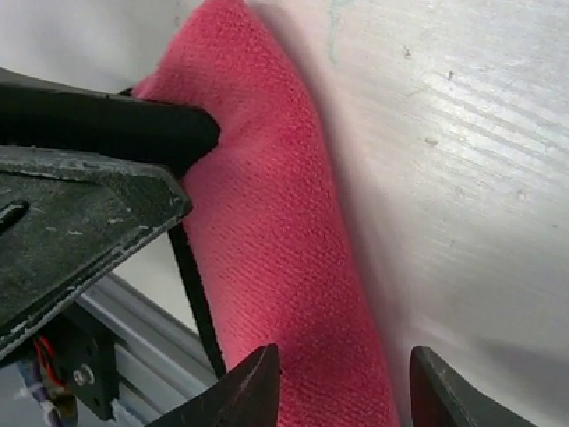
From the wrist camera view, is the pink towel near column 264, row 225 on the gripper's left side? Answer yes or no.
yes

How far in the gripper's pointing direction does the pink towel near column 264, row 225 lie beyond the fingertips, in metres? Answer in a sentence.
Ignoring sideways offset, the pink towel near column 264, row 225 is ahead of the fingertips along the gripper's axis by 0.036 m.

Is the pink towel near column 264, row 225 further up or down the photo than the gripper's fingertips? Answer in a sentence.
The pink towel near column 264, row 225 is further up in the photo.

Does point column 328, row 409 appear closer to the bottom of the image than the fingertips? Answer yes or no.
Yes.

